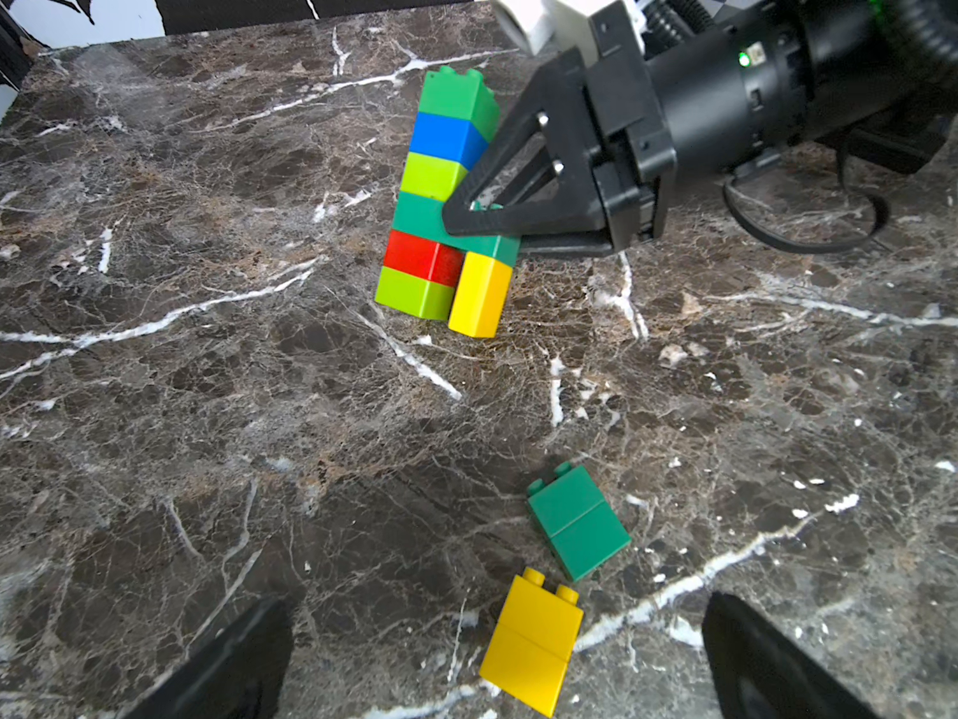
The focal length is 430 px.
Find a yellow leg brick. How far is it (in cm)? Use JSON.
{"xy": [480, 295], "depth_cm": 22.9}
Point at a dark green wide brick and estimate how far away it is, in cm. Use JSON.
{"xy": [419, 215], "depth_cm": 22.9}
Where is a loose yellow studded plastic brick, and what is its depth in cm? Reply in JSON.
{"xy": [531, 643], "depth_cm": 17.6}
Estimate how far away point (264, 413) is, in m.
0.241
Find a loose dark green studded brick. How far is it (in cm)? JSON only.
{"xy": [576, 520], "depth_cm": 19.6}
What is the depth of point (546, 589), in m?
0.198
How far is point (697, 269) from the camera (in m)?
0.271
